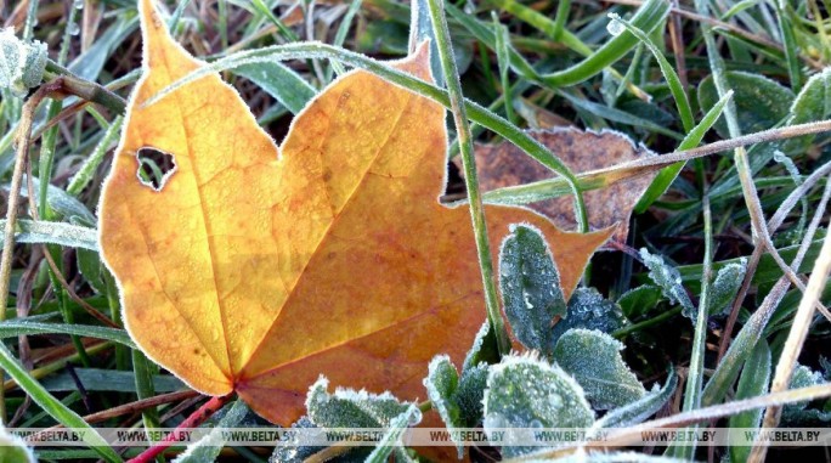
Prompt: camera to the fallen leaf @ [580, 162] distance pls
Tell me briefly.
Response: Around 23 centimetres.

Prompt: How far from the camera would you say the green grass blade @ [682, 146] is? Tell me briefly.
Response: Somewhere near 20 centimetres.

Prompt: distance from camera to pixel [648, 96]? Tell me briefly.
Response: 24 centimetres from the camera.

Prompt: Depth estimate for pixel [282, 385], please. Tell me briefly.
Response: The camera is 18 centimetres from pixel [282, 385].

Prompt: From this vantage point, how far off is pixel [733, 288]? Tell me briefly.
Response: Maybe 19 centimetres.

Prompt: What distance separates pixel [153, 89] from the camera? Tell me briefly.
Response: Its depth is about 17 centimetres.

